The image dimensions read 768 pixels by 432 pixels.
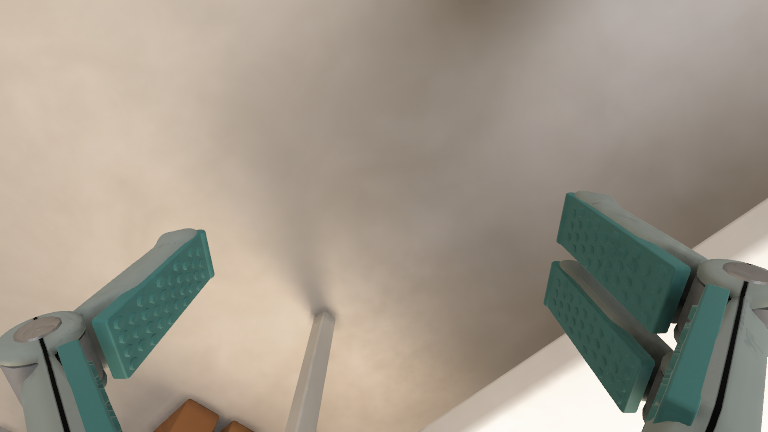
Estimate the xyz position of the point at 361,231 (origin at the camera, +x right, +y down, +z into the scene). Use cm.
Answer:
(-7.2, 5.0, 118.2)

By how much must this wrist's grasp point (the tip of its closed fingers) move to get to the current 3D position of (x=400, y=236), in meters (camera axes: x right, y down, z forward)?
(0.054, 0.054, 1.060)

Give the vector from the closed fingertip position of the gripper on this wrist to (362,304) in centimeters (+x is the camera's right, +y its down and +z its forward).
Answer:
(-7.5, 29.9, 116.6)

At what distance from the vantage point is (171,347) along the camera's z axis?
1370 mm

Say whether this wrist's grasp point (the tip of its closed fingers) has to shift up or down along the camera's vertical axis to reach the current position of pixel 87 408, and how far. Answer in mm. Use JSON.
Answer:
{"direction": "down", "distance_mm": 20}

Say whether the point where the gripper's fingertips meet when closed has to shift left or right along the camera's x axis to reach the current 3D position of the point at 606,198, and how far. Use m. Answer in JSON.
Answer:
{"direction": "right", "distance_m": 0.069}

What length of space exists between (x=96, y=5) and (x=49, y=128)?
382 mm

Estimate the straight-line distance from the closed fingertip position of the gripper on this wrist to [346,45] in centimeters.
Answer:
95.9

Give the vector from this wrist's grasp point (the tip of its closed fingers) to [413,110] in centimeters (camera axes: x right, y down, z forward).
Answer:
(8.3, -30.8, 90.2)

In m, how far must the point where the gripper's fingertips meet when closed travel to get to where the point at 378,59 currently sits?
0.95

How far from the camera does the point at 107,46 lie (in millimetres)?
964

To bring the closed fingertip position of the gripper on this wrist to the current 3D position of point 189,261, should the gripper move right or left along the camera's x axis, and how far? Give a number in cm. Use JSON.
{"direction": "left", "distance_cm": 6.1}

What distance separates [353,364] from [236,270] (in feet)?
1.86

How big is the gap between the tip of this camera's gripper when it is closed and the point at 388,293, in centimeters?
117.7

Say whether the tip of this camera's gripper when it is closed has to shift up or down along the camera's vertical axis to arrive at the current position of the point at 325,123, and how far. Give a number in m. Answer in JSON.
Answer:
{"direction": "up", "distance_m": 0.275}

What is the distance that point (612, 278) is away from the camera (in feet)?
0.32

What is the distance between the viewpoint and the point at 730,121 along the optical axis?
3.440 ft

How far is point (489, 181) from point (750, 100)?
0.74 meters

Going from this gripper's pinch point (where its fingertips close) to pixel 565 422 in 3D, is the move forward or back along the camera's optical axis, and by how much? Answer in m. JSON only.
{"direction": "forward", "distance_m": 0.325}

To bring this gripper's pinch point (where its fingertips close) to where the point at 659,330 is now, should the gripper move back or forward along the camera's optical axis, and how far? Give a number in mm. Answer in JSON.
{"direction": "back", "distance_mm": 46}
